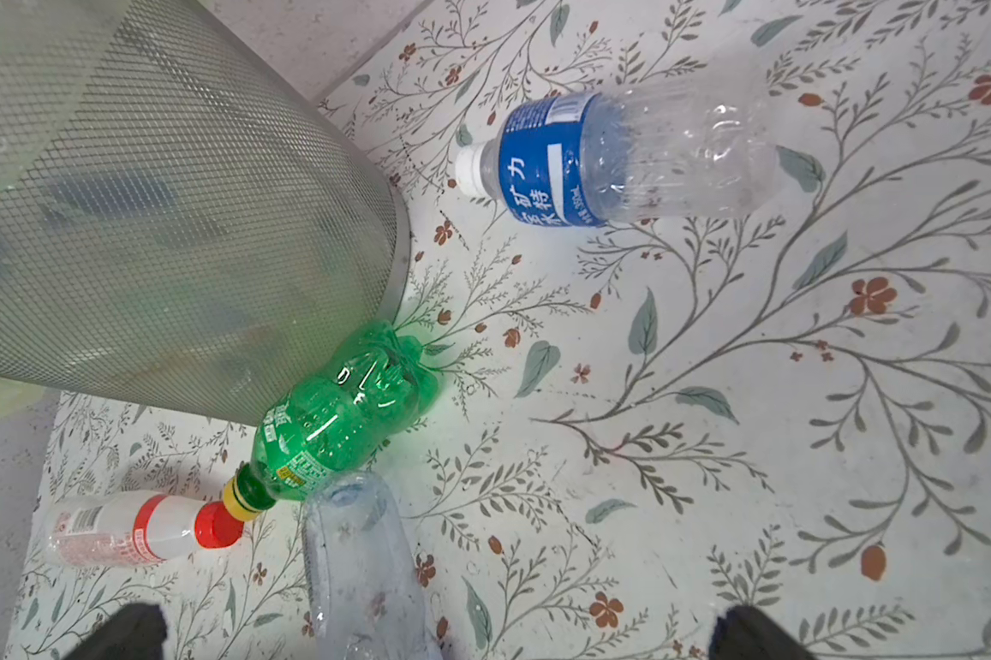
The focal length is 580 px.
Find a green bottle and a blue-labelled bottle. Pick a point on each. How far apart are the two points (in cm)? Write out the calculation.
Green bottle: pixel (372, 391), depth ≈ 32.7 cm
Blue-labelled bottle: pixel (634, 151), depth ≈ 26.9 cm
Difference across the image ≈ 17.1 cm
Depth difference = 32.7 - 26.9 = 5.8 cm
Distance = √(difference across the image² + depth difference²) = √(17.1² + 5.8²) = 18.1 cm
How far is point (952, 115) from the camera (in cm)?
23.5
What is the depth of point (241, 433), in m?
0.474
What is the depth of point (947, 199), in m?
0.226
